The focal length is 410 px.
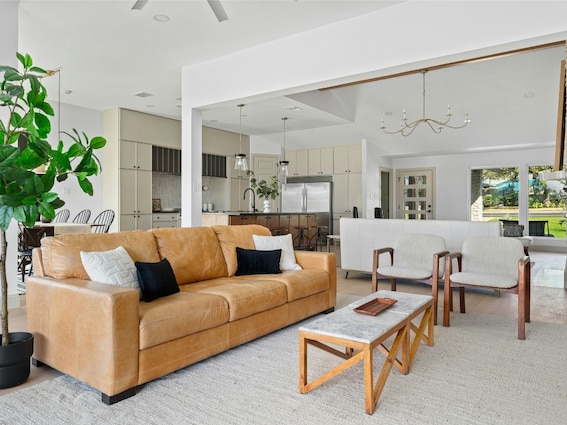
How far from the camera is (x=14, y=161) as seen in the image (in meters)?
2.22

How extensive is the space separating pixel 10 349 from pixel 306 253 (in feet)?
8.07

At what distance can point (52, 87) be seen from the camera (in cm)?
657

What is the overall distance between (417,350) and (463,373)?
0.38 m

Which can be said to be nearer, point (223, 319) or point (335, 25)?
point (223, 319)

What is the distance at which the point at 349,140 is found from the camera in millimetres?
9993

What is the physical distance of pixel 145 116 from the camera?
8229mm

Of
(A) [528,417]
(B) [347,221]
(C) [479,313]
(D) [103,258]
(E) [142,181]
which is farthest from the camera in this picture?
(E) [142,181]

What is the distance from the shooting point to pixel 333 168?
10395mm

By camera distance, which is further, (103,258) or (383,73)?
(383,73)

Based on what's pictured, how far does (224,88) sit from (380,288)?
3352 millimetres

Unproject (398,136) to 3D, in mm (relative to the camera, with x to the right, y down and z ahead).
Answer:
(2768, -1830, 9901)

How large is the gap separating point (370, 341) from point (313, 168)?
8860 millimetres

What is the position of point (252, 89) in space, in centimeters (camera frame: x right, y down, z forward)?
(-39, -156, 520)

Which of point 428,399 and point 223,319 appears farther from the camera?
point 223,319

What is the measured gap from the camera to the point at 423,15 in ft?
12.8

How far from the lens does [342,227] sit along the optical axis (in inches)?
232

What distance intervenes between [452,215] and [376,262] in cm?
768

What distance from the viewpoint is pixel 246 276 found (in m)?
3.65

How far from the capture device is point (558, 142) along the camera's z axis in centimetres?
588

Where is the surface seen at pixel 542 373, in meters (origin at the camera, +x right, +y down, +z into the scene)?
(1.62, 1.01, 2.58)

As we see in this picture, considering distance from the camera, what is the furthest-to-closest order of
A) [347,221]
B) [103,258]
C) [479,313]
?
[347,221], [479,313], [103,258]

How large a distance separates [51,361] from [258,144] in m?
8.43
